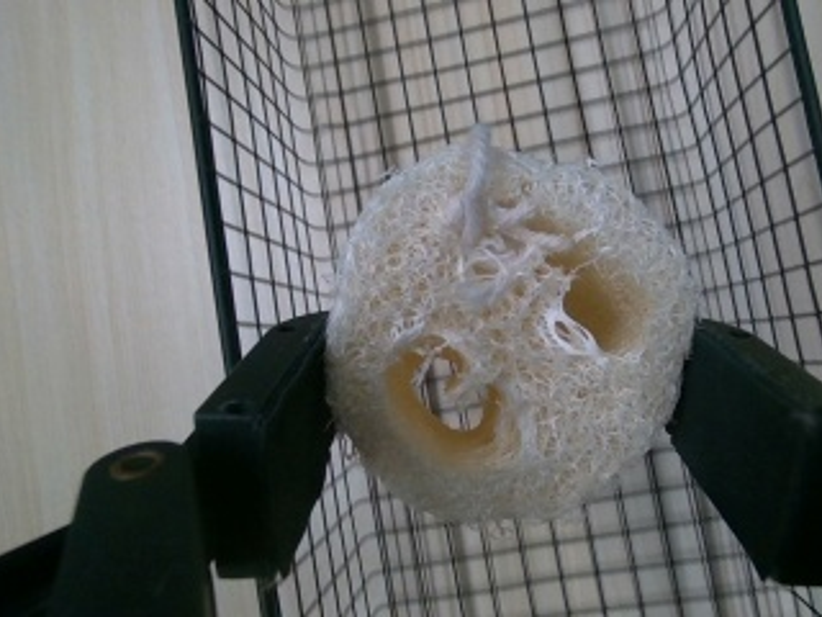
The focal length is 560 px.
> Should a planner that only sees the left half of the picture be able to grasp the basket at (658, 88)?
No
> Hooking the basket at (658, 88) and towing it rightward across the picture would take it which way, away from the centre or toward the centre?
Away from the centre
